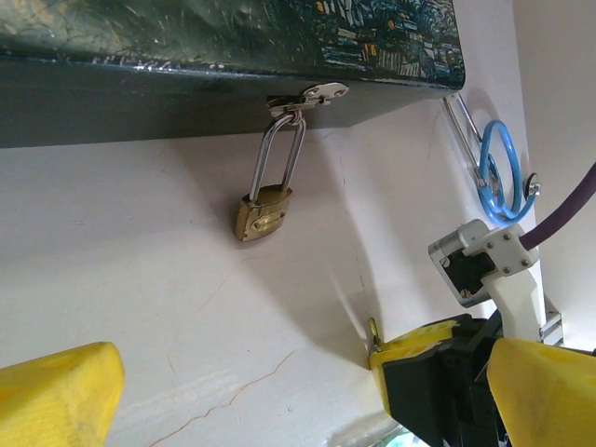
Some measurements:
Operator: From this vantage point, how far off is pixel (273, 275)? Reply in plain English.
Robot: In camera coordinates, pixel (273, 275) has a depth of 216 millimeters.
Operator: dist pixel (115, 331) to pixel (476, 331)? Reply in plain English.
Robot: From pixel (115, 331) to pixel (476, 331) it is 199 millimeters.
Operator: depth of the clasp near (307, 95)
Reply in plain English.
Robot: The distance from the camera to the clasp near (307, 95) is 142 millimeters.
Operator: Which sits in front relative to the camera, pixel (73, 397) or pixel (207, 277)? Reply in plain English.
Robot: Measured from the camera, the closer of pixel (73, 397) and pixel (207, 277) is pixel (73, 397).
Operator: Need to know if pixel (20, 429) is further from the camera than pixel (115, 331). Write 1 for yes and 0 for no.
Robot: 0
